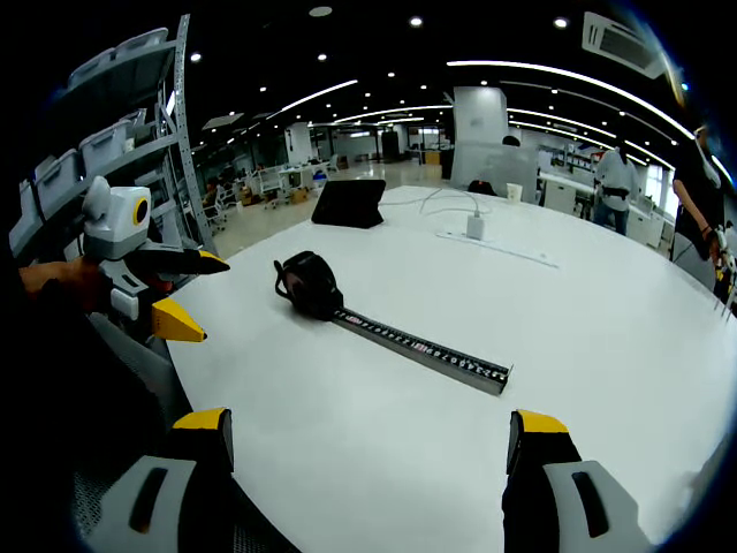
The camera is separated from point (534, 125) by 394 centimeters.
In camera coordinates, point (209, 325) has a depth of 35 centimeters.
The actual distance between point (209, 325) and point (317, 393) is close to 26 centimeters.
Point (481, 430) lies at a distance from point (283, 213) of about 397 centimeters.
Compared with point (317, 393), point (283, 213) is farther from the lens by 334 centimeters.
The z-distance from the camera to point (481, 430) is 18 centimeters.
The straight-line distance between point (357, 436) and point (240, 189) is 581 centimeters.
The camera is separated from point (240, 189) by 455 centimeters.
